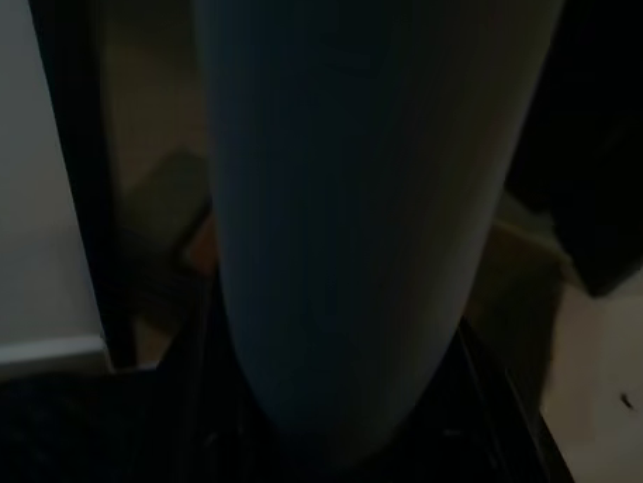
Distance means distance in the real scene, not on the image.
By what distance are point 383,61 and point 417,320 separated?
28 millimetres

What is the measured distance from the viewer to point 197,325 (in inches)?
2.94

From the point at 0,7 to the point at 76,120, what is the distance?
0.307 ft

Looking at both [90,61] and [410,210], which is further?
[90,61]

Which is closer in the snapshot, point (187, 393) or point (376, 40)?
point (376, 40)

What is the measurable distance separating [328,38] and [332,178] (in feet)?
0.04

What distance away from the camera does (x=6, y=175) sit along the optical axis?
1.378 feet

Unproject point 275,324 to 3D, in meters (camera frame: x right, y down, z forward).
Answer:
(-0.005, 0.009, 0.061)

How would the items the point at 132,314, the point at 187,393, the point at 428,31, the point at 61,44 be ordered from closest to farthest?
the point at 428,31
the point at 187,393
the point at 61,44
the point at 132,314

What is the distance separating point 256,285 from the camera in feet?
0.20

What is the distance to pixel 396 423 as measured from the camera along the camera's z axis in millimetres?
72

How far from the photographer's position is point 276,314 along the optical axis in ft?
0.20

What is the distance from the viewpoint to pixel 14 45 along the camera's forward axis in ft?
1.10

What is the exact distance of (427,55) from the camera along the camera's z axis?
4.6cm

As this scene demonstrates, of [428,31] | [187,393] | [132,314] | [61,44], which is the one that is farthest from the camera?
[132,314]

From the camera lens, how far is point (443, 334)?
2.66 inches

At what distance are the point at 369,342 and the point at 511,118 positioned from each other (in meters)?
0.03

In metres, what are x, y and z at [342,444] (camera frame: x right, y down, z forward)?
(0.002, 0.024, 0.071)

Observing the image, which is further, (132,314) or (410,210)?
(132,314)

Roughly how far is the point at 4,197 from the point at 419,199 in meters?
0.47

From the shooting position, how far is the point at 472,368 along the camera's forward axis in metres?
0.07

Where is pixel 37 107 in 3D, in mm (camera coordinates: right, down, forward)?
(-196, -92, 376)
